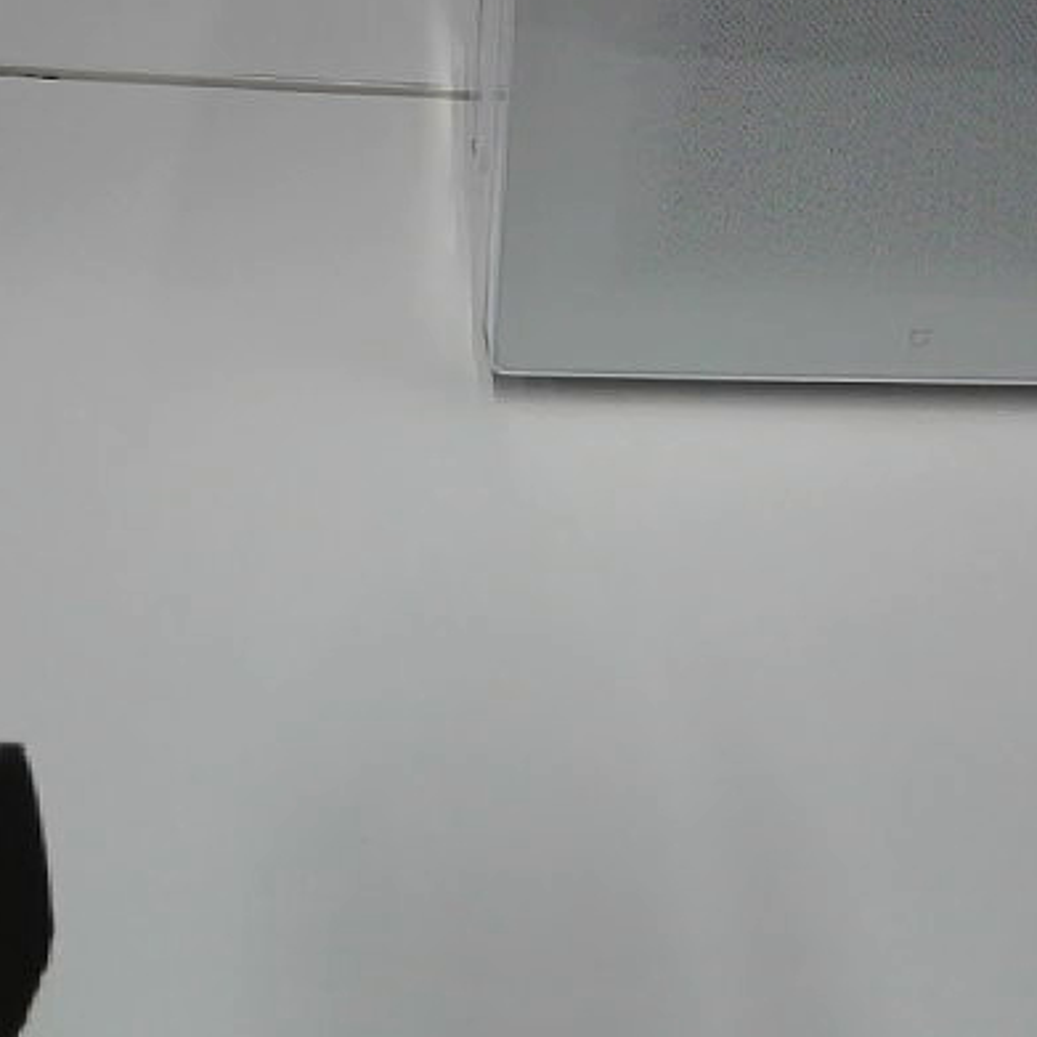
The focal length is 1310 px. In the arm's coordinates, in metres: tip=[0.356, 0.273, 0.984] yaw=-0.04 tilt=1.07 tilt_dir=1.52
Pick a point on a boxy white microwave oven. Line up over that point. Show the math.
Boxy white microwave oven: at (789, 147)
Going straight down, the gripper lands: below the image
Error right in the image ≈ 0.082 m
Error up in the image ≈ 0.322 m
Image right, in the arm's axes = (cos(yaw), sin(yaw)) = (cos(-0.04), sin(-0.04)) = (0.999, -0.040)
Image up, in the arm's axes = (-sin(yaw), cos(yaw)) = (0.040, 0.999)
Move = error right * image right + error up * image up = 0.082 * (0.999, -0.040) + 0.322 * (0.040, 0.999) = (0.095, 0.318) m
New position = tip + move = (0.356, 0.273) + (0.095, 0.318) = (0.451, 0.591) m
Distance to move = sqrt(0.095^2 + 0.318^2) = 0.332 m
Lined up to begin with (within 0.02 m)? 0.332 >= 0.02, so no
